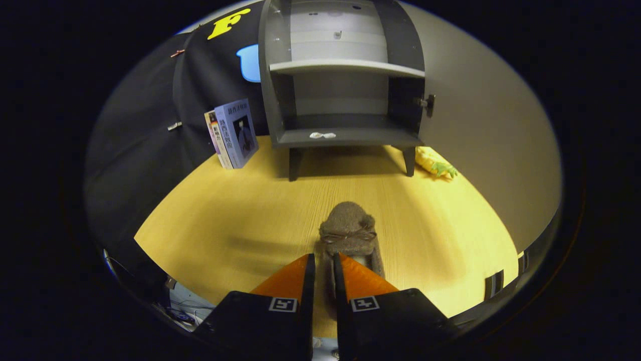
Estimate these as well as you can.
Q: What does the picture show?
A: A two-jawed gripper with orange tips reaches over a wooden table towards a brown object, with an open dark grey cabinet and some books behind it.
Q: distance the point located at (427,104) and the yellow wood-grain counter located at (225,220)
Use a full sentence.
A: In the real scene, the point located at (427,104) and the yellow wood-grain counter located at (225,220) are separated by 516 millimeters, point to point.
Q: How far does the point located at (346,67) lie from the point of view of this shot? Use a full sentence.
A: The image puts the point located at (346,67) at a depth of 261 millimeters.
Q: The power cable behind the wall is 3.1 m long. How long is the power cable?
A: 3.1 m
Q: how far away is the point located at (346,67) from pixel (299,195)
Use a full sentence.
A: The 3D distance between pixel (299,195) and the point located at (346,67) comes to 340 millimeters.
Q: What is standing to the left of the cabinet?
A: A few upright books
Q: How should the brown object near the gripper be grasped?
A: Gently, with a jaw on each side
